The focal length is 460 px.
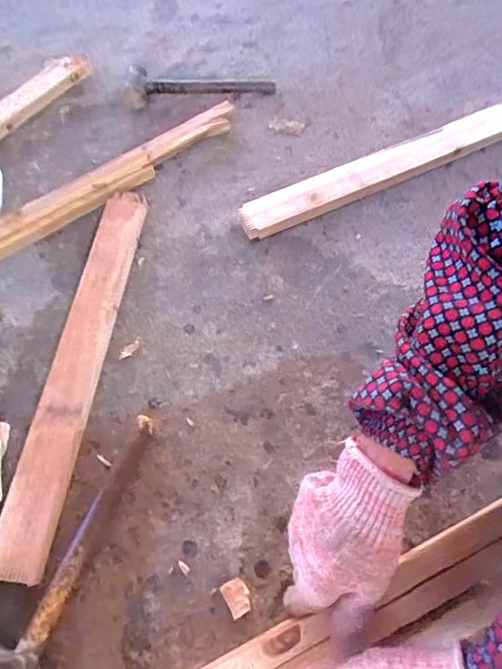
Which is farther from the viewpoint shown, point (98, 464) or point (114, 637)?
point (98, 464)

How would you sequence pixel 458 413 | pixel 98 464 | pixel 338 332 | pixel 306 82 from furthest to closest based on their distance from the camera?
pixel 306 82 > pixel 338 332 > pixel 98 464 > pixel 458 413

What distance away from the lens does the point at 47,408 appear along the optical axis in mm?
479

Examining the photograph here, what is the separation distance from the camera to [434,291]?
0.338m

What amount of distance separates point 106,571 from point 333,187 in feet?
1.664

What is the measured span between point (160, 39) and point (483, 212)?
718mm

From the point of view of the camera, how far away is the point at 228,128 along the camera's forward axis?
0.681 meters

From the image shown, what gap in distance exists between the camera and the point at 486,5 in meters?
0.791

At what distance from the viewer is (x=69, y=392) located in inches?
19.35

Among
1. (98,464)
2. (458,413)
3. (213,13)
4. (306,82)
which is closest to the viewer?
(458,413)

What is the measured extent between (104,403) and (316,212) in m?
0.352

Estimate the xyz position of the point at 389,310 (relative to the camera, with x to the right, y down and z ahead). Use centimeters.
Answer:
(16.2, -2.8, 53.6)

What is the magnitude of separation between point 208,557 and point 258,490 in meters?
0.076

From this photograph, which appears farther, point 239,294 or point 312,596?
point 239,294

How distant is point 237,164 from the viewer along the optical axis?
2.151 feet

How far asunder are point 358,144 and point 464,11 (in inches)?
14.99

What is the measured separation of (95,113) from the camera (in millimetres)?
716

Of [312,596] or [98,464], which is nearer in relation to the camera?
[312,596]

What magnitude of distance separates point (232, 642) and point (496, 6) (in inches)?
40.11

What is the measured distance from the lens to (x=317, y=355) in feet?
1.687

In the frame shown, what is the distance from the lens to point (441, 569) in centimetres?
36.2

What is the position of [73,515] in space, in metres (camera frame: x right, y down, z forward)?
(-0.175, 0.179, 0.453)

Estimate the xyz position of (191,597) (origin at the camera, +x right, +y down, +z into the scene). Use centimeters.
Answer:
(-5.4, 23.7, 41.3)
